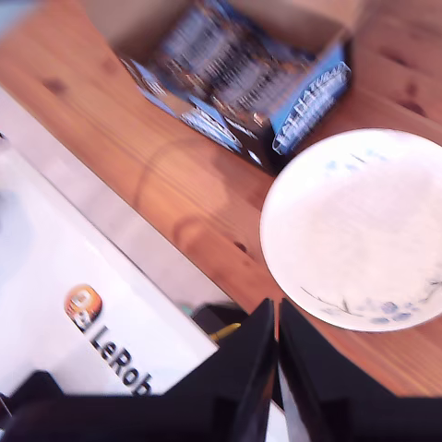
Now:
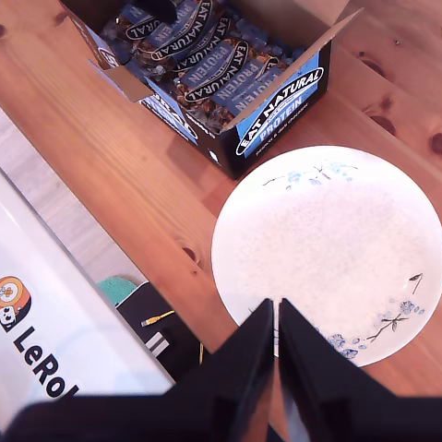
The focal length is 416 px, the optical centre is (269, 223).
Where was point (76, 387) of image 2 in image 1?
[149, 375]
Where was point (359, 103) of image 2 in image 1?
[386, 94]
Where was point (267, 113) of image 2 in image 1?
[296, 107]
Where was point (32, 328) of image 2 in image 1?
[105, 327]
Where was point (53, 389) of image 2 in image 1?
[128, 379]
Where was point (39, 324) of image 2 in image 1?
[111, 323]
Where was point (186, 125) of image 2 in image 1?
[226, 130]
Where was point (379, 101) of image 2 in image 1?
[405, 89]
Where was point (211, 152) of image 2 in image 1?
[251, 152]
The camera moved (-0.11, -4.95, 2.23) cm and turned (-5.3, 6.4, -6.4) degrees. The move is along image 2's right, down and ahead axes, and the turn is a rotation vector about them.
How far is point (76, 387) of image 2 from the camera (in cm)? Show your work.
In image 1: (149, 375)
Lens distortion: small
With the camera's turn undone = (149, 375) rotated by (5.3, -6.4, 6.4) degrees = (86, 321)
Parallax in y = 321 - 387 = -66 px
Pixels from centre = 321 - 223 = 98 px
Depth = (focal length · move down - pixels from centre · move ahead) / parallax = (416 · (-4.95) - 98 · 2.23) / (-66) = (-2059.2 - 218.54) / (-66) = -2277.74 / (-66) = 34.5 cm
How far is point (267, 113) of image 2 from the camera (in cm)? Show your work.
In image 1: (296, 107)
Lens distortion: small
With the camera's turn undone = (296, 107) rotated by (5.3, -6.4, 6.4) degrees = (265, 66)
Parallax in y = 66 - 113 = -47 px
Pixels from centre = 66 - 223 = -157 px
Depth = (focal length · move down - pixels from centre · move ahead) / parallax = (416 · (-4.95) - (-157) · 2.23) / (-47) = (-2059.2 - (-350.11)) / (-47) = -1709.09 / (-47) = 36.4 cm
